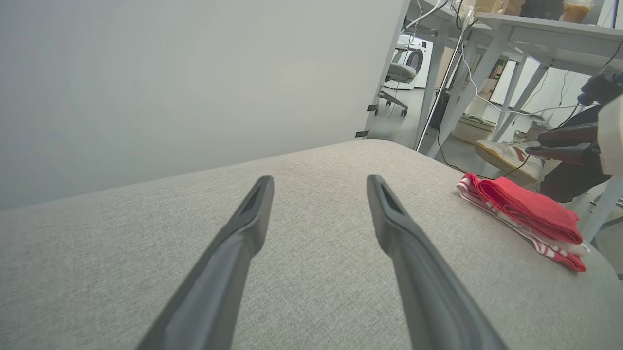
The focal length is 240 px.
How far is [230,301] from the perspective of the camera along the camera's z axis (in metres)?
0.065

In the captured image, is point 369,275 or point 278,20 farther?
point 278,20

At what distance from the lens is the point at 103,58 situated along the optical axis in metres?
0.363

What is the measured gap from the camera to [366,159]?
0.456 metres

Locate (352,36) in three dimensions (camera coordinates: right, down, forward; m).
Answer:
(0.106, -0.336, 0.606)

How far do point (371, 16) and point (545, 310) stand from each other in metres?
0.664

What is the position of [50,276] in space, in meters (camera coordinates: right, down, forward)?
(-0.192, 0.081, 0.164)

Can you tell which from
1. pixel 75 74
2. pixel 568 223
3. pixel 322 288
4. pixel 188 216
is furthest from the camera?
pixel 75 74

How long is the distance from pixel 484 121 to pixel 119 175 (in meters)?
2.581

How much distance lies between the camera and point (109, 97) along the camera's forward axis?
393 millimetres

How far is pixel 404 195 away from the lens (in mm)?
351

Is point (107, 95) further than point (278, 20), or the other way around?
point (278, 20)

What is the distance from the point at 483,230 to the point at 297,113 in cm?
47.3

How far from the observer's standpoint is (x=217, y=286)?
0.062m

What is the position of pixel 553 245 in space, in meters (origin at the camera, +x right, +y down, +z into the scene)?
(0.327, 0.107, 0.304)

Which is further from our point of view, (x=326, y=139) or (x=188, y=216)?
(x=326, y=139)

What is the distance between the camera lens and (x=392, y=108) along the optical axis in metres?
2.714

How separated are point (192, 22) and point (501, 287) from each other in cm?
57.7

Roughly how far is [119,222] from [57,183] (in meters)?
0.330

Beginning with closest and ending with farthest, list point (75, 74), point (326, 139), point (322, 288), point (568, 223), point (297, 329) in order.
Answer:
1. point (297, 329)
2. point (322, 288)
3. point (568, 223)
4. point (75, 74)
5. point (326, 139)

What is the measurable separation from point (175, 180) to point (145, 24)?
0.892 ft

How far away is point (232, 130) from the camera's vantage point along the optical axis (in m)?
0.550

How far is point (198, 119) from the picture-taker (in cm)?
49.5
